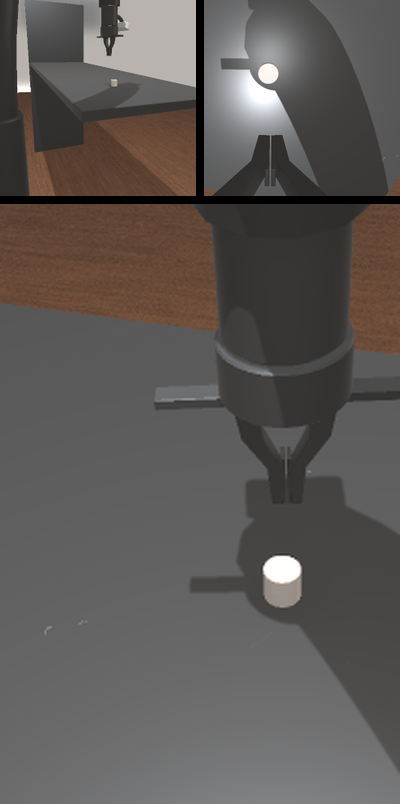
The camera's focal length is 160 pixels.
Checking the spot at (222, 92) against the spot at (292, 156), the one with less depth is the spot at (222, 92).
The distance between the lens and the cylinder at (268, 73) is 18.0cm.
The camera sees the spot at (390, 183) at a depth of 30.0cm.
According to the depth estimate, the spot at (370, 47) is 22.3cm from the camera.
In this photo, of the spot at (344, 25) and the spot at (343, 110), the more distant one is the spot at (343, 110).
